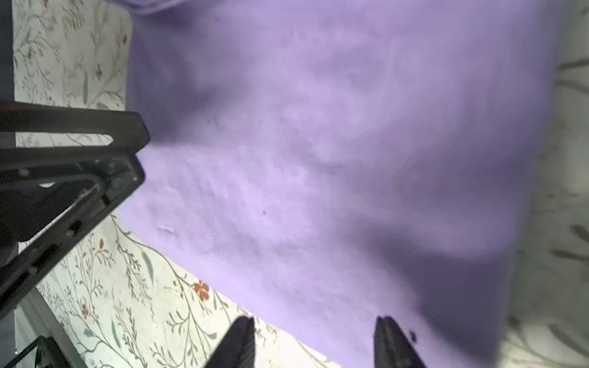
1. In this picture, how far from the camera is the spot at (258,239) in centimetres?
15.5 cm
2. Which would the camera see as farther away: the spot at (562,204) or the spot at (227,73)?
The spot at (227,73)
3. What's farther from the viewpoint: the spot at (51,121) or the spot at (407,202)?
The spot at (51,121)
